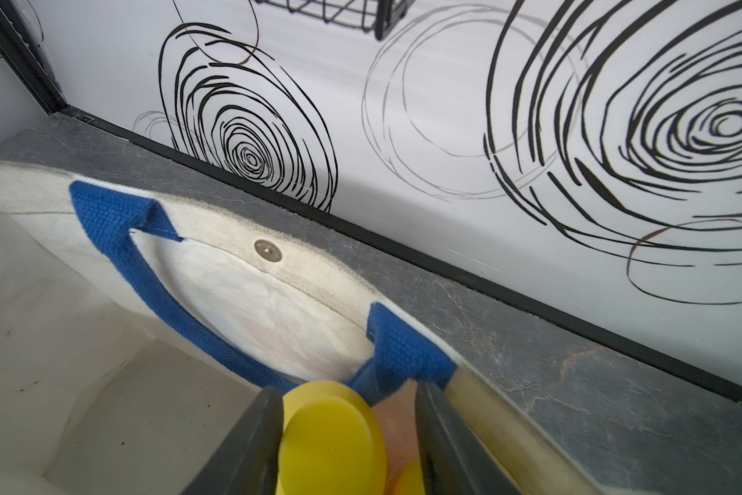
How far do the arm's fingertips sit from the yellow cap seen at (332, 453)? The distance from the fingertips to the yellow cap seen at (332, 453) is 18 mm.
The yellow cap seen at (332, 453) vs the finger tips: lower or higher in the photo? The yellow cap seen at (332, 453) is lower in the photo.
